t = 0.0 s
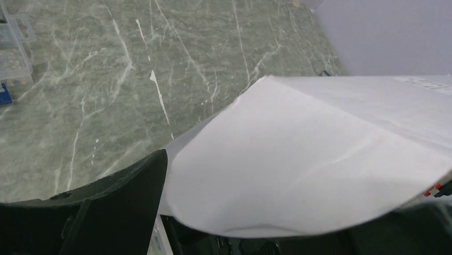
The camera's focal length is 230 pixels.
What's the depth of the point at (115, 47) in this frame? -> 36.6 cm
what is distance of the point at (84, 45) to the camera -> 34.2 cm
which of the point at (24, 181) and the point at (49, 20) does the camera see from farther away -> the point at (49, 20)
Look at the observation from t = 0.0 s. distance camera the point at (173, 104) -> 37.2 cm
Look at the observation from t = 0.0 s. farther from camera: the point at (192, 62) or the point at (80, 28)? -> the point at (192, 62)
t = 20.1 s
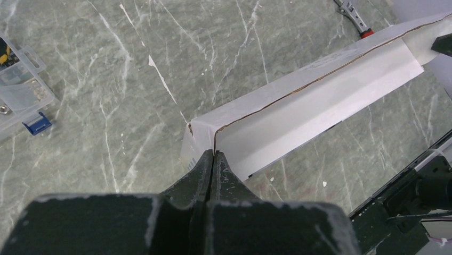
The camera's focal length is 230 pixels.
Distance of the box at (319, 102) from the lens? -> 20.9 cm
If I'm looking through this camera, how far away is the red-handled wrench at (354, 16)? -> 52.8 cm
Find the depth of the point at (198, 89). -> 41.2 cm
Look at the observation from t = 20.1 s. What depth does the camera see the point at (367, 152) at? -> 46.7 cm
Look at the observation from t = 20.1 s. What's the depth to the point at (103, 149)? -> 35.5 cm
